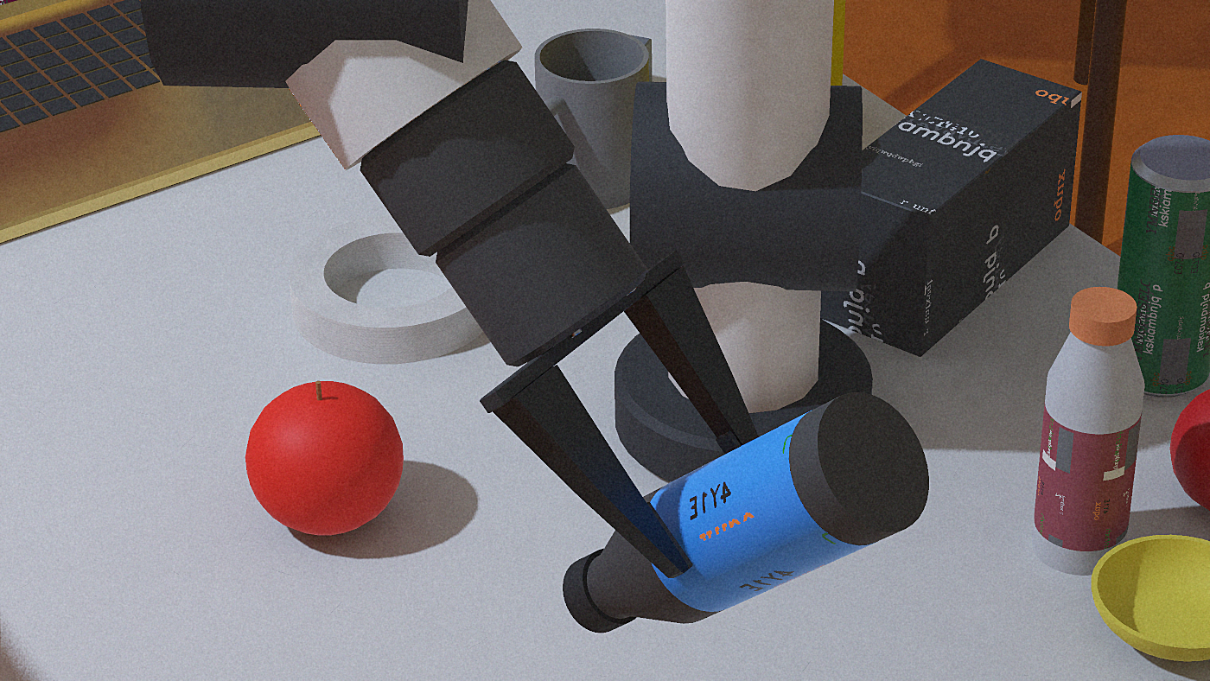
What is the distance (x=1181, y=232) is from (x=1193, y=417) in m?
0.102

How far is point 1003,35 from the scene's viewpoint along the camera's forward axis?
3.083 meters

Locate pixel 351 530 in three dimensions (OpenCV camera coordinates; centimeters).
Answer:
(-12.5, 9.4, 137.8)

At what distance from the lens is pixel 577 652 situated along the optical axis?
4.306 ft

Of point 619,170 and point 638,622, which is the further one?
point 619,170

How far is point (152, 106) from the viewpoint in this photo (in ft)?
5.642

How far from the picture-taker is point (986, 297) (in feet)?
5.091

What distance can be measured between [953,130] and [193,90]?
19.47 inches

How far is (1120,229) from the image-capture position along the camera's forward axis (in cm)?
275.0

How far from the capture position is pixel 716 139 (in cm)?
130.9

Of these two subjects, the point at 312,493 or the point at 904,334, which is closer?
the point at 312,493

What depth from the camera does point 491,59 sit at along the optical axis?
38.37 inches

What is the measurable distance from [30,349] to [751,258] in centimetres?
42.7

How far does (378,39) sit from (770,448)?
19.5cm

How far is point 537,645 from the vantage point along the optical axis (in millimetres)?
1317

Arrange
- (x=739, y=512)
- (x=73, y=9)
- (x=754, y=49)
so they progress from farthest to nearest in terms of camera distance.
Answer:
(x=73, y=9) > (x=754, y=49) > (x=739, y=512)

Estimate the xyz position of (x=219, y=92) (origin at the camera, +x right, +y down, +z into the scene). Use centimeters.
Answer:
(-23.9, -15.4, 173.4)
